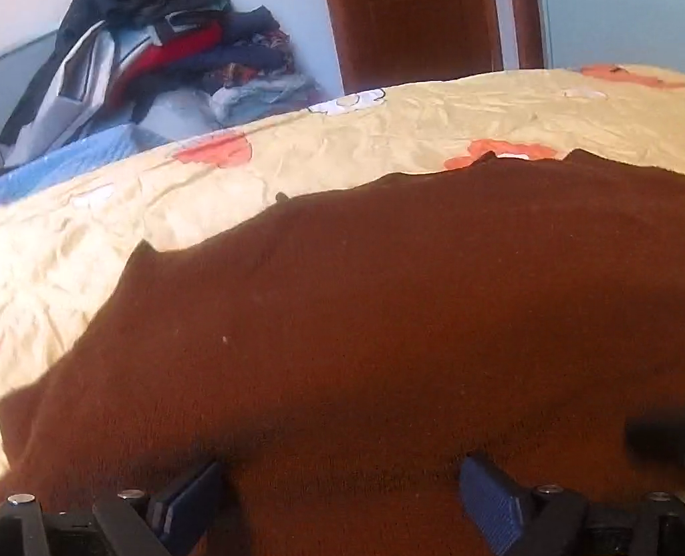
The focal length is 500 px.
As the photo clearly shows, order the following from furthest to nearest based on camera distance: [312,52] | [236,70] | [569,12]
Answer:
[312,52], [236,70], [569,12]

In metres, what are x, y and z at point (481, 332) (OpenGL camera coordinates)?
(0.051, -0.020, -0.180)

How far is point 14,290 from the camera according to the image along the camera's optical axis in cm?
34.0

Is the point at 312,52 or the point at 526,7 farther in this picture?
the point at 312,52

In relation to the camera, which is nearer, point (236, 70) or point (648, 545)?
point (648, 545)

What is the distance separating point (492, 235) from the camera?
24.4 centimetres

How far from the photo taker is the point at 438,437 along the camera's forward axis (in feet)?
0.48

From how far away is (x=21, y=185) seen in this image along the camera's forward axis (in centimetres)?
79.3

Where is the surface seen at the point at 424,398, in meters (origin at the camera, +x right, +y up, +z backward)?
(0.027, -0.039, -0.159)

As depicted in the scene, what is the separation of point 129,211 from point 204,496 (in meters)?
0.36

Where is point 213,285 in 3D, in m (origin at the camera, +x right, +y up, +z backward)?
(-0.067, -0.003, -0.254)

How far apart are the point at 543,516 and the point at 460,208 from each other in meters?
0.22

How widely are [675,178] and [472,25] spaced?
2.48 metres

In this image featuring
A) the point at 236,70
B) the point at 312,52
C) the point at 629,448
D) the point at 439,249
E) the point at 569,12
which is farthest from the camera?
the point at 312,52

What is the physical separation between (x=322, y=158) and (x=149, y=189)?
0.17m

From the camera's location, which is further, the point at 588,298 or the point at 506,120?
the point at 506,120

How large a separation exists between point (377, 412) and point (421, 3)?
2570 mm

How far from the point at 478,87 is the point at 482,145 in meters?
0.25

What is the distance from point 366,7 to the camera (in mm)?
2190

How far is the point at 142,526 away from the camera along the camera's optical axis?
7.9cm

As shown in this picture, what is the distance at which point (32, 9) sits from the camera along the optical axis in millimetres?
1742

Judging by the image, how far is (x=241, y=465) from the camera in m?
0.14

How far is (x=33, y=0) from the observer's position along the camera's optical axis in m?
1.72
